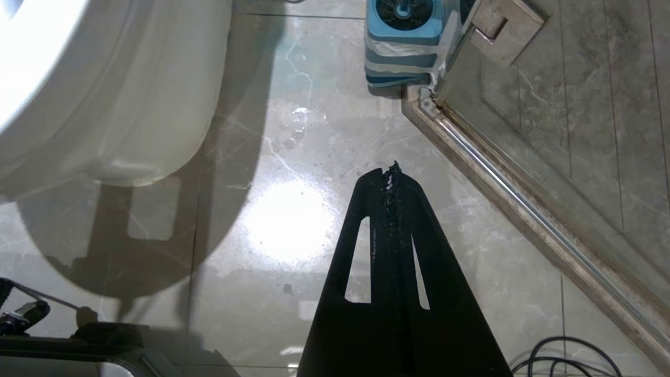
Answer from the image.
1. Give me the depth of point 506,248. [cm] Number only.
62
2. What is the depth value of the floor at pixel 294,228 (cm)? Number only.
64
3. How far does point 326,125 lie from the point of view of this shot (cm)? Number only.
68
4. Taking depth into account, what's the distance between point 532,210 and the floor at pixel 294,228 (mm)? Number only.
359
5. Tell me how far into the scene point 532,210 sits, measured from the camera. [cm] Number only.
60
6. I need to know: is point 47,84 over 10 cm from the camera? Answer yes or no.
Yes
